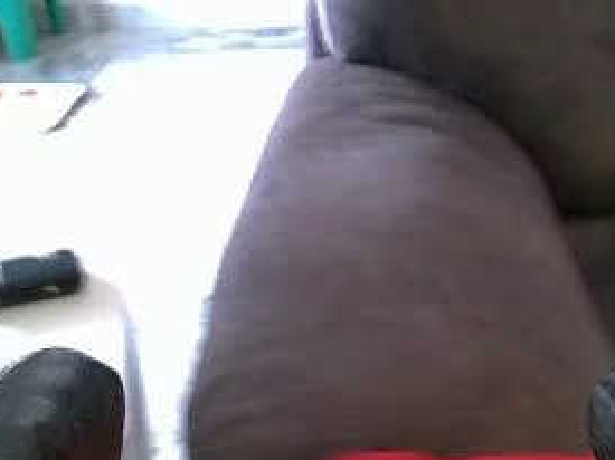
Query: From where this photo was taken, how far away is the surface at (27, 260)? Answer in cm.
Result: about 92.9 centimetres
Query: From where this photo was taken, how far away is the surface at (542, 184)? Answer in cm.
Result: about 88.0 centimetres
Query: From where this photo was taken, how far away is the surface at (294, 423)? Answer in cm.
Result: about 44.9 centimetres
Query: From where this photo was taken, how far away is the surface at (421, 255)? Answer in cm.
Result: about 59.1 centimetres
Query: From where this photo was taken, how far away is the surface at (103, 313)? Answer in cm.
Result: about 89.0 centimetres
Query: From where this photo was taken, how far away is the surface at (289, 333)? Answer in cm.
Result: about 50.6 centimetres
